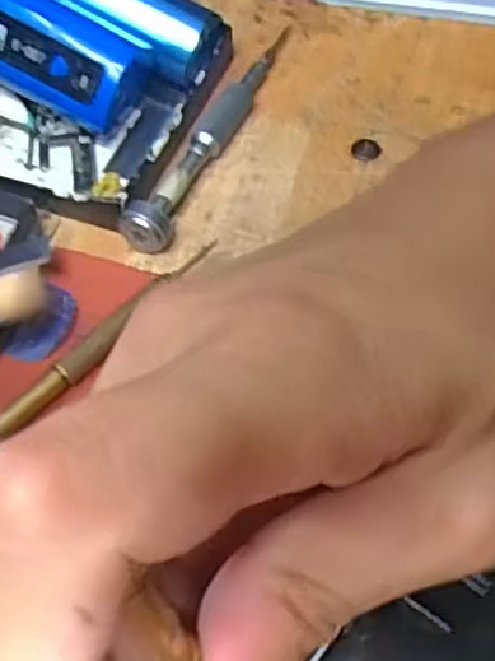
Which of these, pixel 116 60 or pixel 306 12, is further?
pixel 306 12

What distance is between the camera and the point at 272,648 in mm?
144

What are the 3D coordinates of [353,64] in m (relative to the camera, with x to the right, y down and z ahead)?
(0.042, -0.106, 0.346)

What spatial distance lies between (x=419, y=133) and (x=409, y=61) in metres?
0.040

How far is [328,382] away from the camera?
0.400 ft

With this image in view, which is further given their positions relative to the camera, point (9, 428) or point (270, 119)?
point (270, 119)

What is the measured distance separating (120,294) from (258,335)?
0.167 m

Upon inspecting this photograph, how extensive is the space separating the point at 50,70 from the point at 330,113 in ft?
0.352

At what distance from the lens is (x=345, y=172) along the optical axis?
314mm

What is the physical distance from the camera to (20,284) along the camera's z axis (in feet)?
0.742

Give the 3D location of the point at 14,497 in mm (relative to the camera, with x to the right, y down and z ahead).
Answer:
(-26, 19, 95)

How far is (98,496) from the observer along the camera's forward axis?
9.6cm

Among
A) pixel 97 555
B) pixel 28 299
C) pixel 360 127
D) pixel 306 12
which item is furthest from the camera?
pixel 306 12

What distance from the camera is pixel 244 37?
1.191ft

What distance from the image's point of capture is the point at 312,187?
1.020 ft

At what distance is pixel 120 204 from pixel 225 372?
185 mm

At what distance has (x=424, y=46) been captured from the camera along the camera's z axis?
1.151 feet

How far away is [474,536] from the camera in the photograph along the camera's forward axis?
145 millimetres

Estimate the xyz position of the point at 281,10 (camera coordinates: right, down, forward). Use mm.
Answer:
(14, -136, 367)

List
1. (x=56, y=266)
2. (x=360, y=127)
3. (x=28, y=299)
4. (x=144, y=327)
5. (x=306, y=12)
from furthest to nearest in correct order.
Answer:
1. (x=306, y=12)
2. (x=360, y=127)
3. (x=56, y=266)
4. (x=28, y=299)
5. (x=144, y=327)

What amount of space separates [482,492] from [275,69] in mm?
241

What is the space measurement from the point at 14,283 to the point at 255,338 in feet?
0.403

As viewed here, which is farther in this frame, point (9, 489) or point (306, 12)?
point (306, 12)
